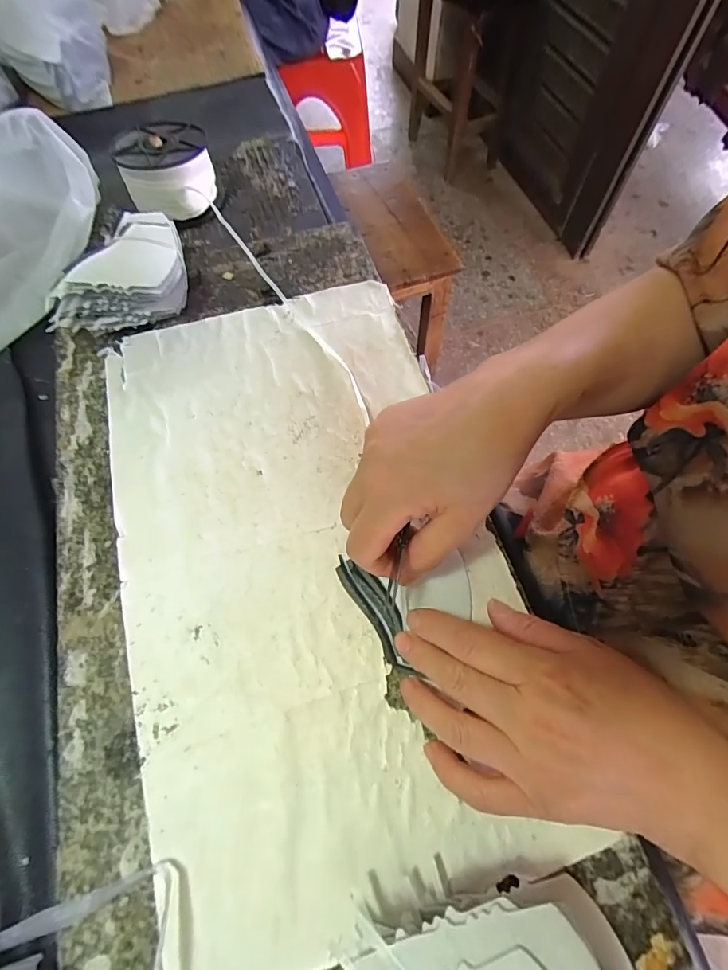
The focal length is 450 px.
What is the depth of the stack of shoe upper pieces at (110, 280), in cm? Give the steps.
Endpoints: (51, 293), (188, 293)
Real size ≈ 11.9 cm
Size in pixels = 188 − 51 = 137 px
Distance = focal length × real size / size in pixels = 450 × 11.9 / 137 = 39.1 cm
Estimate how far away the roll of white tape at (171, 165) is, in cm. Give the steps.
Endpoints: (118, 171), (215, 171)
Real size ≈ 9.9 cm
Size in pixels = 215 − 118 = 97 px
Distance = focal length × real size / size in pixels = 450 × 9.9 / 97 = 45.9 cm
